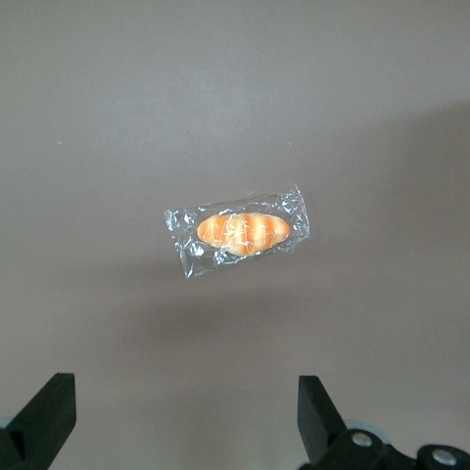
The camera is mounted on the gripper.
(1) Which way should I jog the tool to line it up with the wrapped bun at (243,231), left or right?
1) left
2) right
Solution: 2)
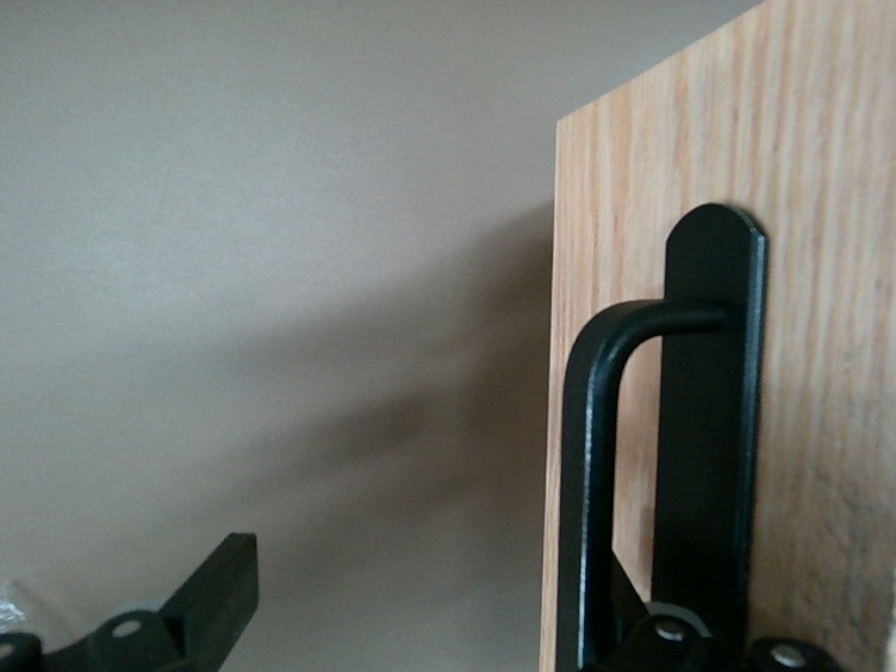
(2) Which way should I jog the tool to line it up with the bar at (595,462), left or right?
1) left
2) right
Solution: 2)
